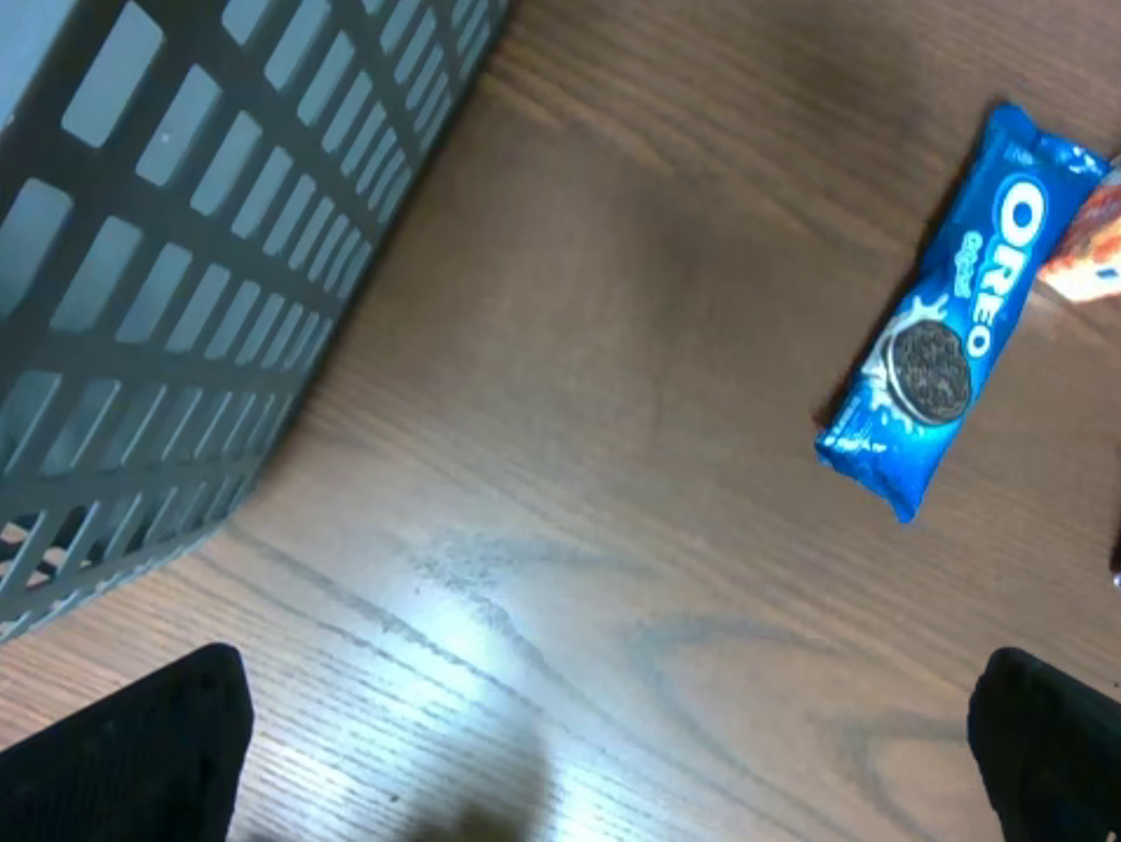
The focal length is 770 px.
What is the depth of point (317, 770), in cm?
36.2
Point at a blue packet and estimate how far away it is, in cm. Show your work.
Pixel: (1035, 174)
Edges: (861, 479), (1052, 137)
Apparent size = √((1052 - 861)² + (479 - 137)²) = 392 px
Actual size ≈ 18.9 cm
Distance = focal length × actual size / apparent size = 770 × 18.9 / 392 = 37.1 cm
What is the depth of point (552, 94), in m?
0.377
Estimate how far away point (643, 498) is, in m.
0.369
